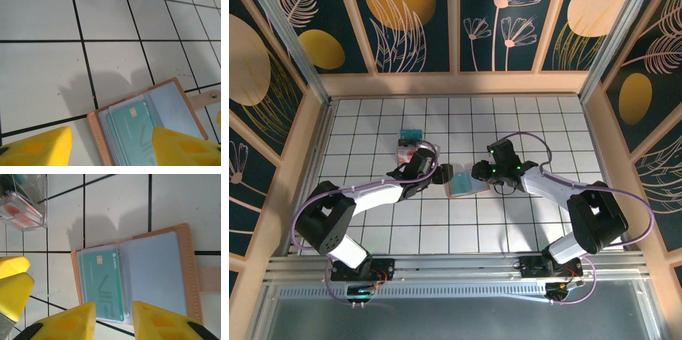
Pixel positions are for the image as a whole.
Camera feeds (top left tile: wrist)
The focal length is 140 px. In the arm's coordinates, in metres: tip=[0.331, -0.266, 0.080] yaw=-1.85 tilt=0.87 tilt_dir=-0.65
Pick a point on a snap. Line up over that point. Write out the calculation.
Snap: pixel (214, 95)
Where the gripper would land: (86, 132)
Error right in the picture ≈ 0.195 m
Error up in the picture ≈ 0.055 m
Picture right, in the arm's axes = (cos(yaw), sin(yaw)) = (cos(-1.85), sin(-1.85)) = (-0.276, -0.961)
Picture up, in the arm's axes = (-sin(yaw), cos(yaw)) = (0.961, -0.276)
Move = error right · picture right + error up · picture up = 0.195 · (-0.276, -0.961) + 0.055 · (0.961, -0.276) = (-0.001, -0.203) m
Target = tip + move = (0.331, -0.266) + (-0.001, -0.203) = (0.330, -0.469) m
Distance to move = √((-0.001)² + (-0.203)²) = 0.203 m
Lined up before the move (within 0.02 m)? 0.203 ≥ 0.02, so no
